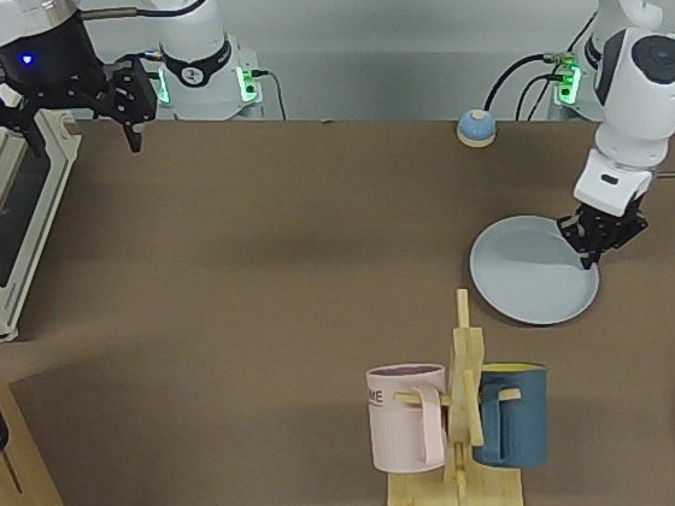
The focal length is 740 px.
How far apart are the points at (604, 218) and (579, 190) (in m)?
0.090
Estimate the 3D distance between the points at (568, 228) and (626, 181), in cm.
13.7
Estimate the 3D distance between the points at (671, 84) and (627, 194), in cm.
13.9
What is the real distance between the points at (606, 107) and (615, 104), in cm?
1.9
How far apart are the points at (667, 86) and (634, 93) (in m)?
0.035
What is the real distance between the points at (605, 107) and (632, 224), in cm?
21.7
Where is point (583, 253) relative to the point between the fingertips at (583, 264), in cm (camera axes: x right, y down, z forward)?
-0.9, -1.6, -4.2
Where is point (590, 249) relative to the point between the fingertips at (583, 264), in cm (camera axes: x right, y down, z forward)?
-0.2, -2.1, -4.6
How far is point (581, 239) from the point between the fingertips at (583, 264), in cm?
5.4
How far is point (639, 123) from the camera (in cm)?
84.1
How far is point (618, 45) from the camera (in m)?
0.893
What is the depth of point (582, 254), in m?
1.052
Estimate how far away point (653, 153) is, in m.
0.880
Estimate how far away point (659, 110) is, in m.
0.825
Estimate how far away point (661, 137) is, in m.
0.865
